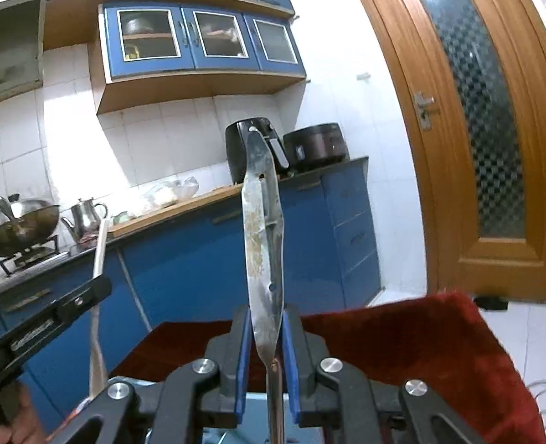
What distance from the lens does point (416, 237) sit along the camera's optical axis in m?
1.33

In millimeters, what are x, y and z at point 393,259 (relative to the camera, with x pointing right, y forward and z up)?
(679, 1466, -202)

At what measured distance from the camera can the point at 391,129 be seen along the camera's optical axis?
4.105ft

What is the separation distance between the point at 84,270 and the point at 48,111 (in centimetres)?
82.9

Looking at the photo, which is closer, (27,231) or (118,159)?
(27,231)

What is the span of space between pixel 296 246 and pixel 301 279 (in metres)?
0.13

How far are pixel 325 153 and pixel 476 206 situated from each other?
30.88 inches

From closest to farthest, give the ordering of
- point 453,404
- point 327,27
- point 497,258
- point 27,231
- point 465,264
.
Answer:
point 453,404
point 27,231
point 497,258
point 465,264
point 327,27

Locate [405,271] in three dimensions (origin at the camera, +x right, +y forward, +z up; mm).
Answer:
(746, 1429, -268)

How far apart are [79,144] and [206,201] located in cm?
70.4

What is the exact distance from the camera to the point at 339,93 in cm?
138.1

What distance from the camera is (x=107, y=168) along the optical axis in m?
1.04

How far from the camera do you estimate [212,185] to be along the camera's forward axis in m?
1.39

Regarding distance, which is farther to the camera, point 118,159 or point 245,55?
point 245,55

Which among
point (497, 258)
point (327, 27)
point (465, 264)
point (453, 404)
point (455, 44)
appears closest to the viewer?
point (453, 404)

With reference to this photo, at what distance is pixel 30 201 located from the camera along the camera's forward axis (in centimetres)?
59.1

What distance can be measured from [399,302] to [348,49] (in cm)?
135.4

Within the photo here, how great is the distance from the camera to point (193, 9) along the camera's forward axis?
0.97m

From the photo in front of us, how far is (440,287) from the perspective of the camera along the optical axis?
1280 millimetres

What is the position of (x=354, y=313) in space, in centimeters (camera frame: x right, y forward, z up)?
(12.7, 40.2, -13.9)

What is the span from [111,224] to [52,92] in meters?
0.69

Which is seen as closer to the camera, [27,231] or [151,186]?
[27,231]

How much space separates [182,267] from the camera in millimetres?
755
